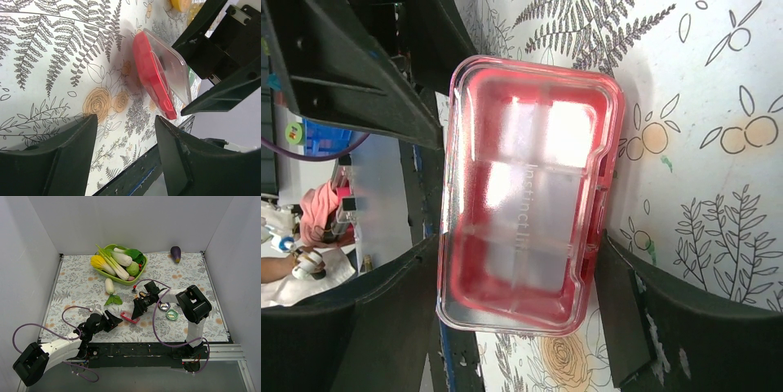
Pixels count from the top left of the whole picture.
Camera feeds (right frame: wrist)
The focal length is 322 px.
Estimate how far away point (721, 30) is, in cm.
10.8
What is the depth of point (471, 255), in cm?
13.3
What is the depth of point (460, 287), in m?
0.134
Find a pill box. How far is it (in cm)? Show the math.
Position in the image: (522, 196)
Edge pixels: (519, 335), (539, 65)
Size in pixels = sqrt((539 - 519)**2 + (335 - 65)**2) = 271 px
Actual size ~ 10.9 cm
Distance from the camera = focal length * actual size / size in pixels = 322 * 10.9 / 271 = 13.0 cm
